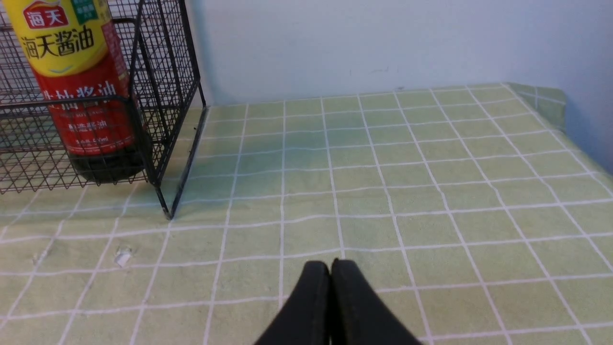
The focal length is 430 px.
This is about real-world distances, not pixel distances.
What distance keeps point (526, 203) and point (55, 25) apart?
0.389m

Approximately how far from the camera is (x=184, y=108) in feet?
1.568

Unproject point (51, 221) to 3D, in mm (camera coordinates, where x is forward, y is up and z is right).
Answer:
(399, -38, -241)

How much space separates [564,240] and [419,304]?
137 millimetres

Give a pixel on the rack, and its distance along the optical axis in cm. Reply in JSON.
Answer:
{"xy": [162, 120], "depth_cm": 41.2}

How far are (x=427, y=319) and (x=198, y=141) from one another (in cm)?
33.1

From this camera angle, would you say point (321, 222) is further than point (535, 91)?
No

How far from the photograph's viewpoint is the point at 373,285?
32.0 centimetres

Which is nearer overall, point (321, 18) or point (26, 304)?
point (26, 304)

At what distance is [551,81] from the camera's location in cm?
58.2

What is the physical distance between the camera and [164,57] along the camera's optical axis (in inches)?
18.45

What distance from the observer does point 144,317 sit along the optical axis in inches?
12.09

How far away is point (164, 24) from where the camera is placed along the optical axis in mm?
456

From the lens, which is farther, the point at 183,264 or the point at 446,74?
the point at 446,74

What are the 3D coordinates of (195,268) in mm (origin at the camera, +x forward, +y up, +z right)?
(343, -69, -95)

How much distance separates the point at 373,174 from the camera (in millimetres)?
434

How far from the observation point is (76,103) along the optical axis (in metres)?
0.318

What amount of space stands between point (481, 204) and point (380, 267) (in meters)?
0.120

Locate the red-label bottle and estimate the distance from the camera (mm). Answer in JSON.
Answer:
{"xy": [81, 86], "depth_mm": 312}
